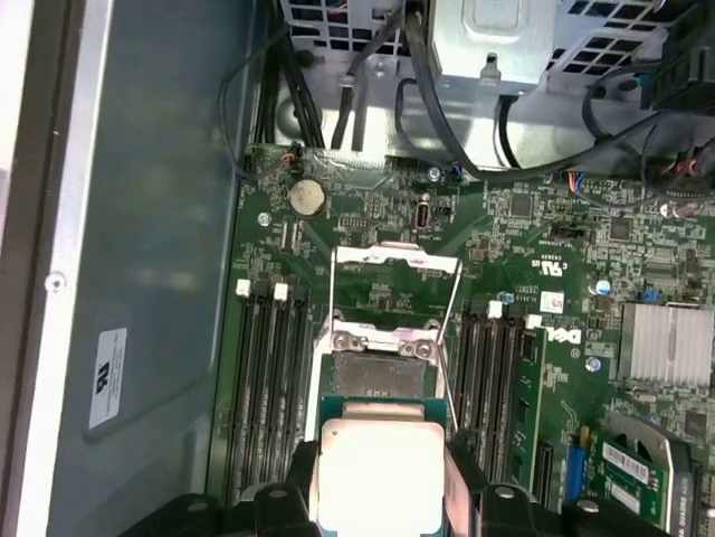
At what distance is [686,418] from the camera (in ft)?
0.815

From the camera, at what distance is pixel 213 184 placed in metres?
0.222

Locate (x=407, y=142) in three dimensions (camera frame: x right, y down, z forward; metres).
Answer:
(0.031, -0.080, 0.270)

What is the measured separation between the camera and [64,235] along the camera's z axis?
0.342 feet

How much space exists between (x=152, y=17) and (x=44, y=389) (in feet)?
0.373

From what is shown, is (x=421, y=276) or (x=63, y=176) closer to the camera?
(x=63, y=176)

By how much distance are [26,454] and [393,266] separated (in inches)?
7.37

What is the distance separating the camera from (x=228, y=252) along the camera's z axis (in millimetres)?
252

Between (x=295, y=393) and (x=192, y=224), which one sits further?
(x=295, y=393)

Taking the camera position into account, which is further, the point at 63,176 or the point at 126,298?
the point at 126,298

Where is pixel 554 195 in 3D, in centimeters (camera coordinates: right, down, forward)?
(11.5, -4.6, 25.5)

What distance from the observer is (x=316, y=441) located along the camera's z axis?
152mm

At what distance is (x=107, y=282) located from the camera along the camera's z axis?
13.6 centimetres

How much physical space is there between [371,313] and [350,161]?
3.49 inches

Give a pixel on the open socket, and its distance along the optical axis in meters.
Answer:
(374, 375), 0.248 meters

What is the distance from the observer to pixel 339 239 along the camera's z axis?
0.837ft

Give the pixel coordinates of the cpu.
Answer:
(380, 470)

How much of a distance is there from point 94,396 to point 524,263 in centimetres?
21.8

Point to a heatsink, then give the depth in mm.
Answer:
(665, 347), 239 mm

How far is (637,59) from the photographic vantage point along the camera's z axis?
9.49 inches
